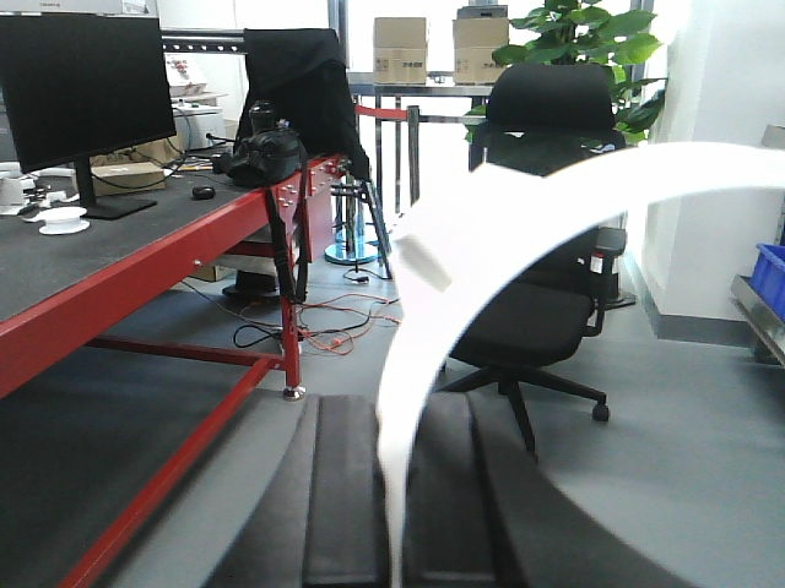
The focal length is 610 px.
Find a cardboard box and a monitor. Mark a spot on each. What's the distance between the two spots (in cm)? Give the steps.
Cardboard box: at (399, 37), depth ~ 282.2 cm
Monitor: at (82, 76), depth ~ 148.7 cm
Offset across the image ~ 99.7 cm
Depth offset = 282.2 - 148.7 = 133.5 cm
Total distance = sqrt(offset across the image**2 + depth offset**2) = sqrt(99.7**2 + 133.5**2) = 166.6 cm
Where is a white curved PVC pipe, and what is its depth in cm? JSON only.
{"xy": [470, 238], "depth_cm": 11.1}
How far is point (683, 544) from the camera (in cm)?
147.4
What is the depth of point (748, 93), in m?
2.032
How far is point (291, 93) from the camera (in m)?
2.177
